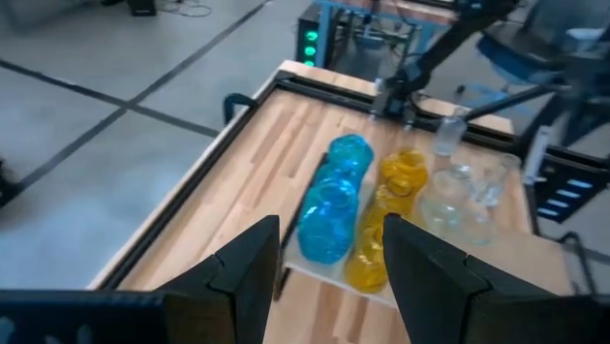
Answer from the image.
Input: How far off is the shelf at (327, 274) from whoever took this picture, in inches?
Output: Approx. 16.4 inches.
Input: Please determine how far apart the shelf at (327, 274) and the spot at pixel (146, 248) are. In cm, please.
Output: Approx. 35.2 centimeters.
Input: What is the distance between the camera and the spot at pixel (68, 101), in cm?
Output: Approx. 218.8 centimeters.
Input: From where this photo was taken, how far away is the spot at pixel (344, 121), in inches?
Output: Approx. 35.4 inches.
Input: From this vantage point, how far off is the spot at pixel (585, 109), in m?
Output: Approx. 0.447 meters.
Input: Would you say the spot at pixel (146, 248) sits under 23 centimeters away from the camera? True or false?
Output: False.
